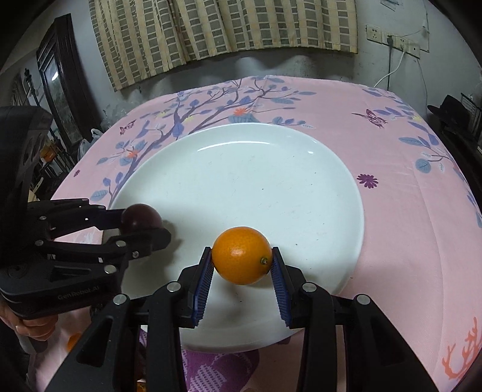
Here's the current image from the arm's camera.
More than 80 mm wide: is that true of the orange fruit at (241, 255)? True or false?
False

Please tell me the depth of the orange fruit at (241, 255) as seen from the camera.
About 10 cm

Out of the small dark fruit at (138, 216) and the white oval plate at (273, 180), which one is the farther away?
The white oval plate

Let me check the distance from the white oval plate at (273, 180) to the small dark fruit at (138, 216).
About 14 cm

